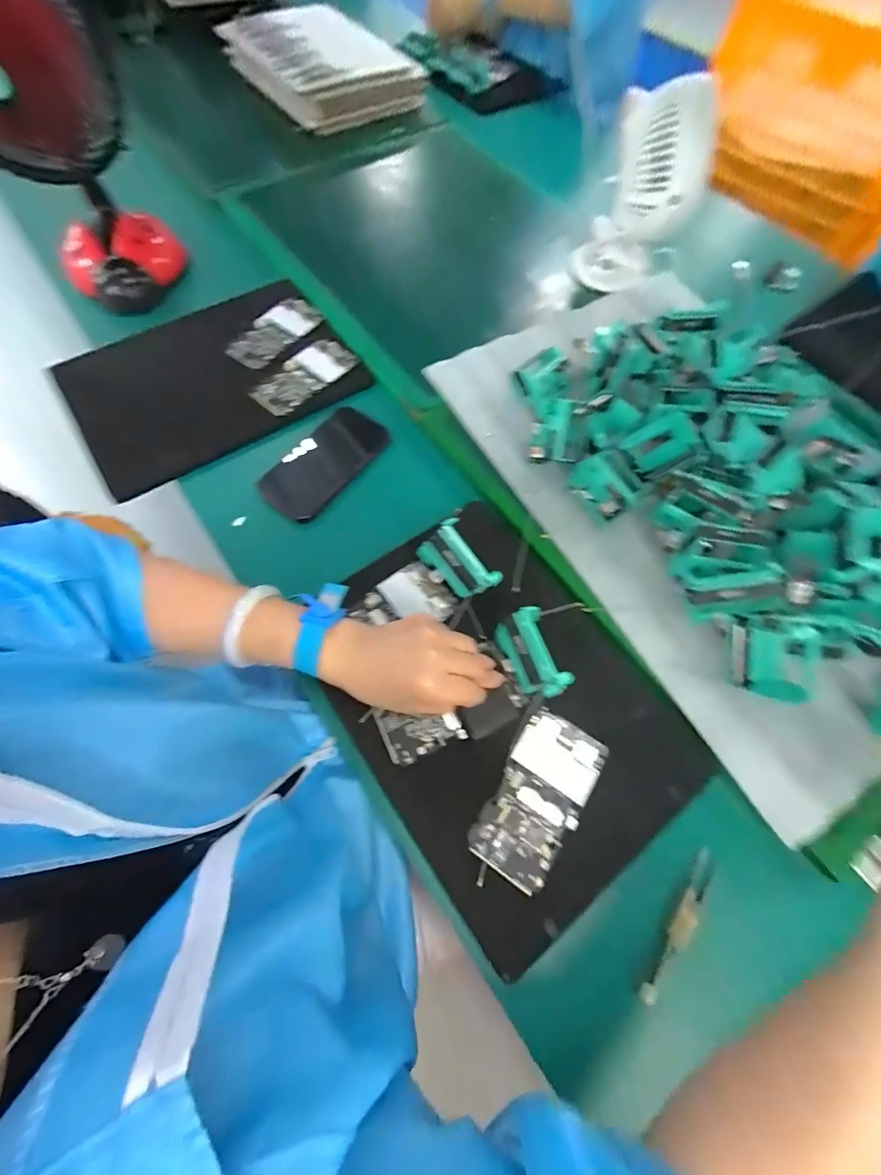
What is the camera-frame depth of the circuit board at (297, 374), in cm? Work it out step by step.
Opposite edges: (261, 406), (345, 347)
Real size parallel to the image plane ~ 13.0 cm
Size in the image = sqrt((345 - 261)**2 + (406 - 347)**2) = 103 px
Focal length ~ 410 px
Distance = focal length * real size / size in the image = 410 * 13.0 / 103 = 51.7 cm
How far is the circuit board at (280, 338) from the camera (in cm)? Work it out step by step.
Opposite edges: (235, 361), (309, 305)
Real size parallel to the image plane ~ 12.2 cm
Size in the image = sqrt((309 - 235)**2 + (361 - 305)**2) = 93 px
Distance = focal length * real size / size in the image = 410 * 12.2 / 93 = 53.8 cm
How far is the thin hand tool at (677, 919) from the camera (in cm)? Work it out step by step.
Opposite edges: (712, 858), (644, 1005)
Real size parallel to the image plane ~ 13.1 cm
Size in the image = sqrt((712 - 644)**2 + (1005 - 858)**2) = 162 px
Distance = focal length * real size / size in the image = 410 * 13.1 / 162 = 33.2 cm
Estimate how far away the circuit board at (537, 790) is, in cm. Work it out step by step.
Opposite edges: (576, 726), (500, 876)
Real size parallel to the image plane ~ 13.9 cm
Size in the image = sqrt((576 - 500)**2 + (876 - 726)**2) = 168 px
Distance = focal length * real size / size in the image = 410 * 13.9 / 168 = 33.9 cm
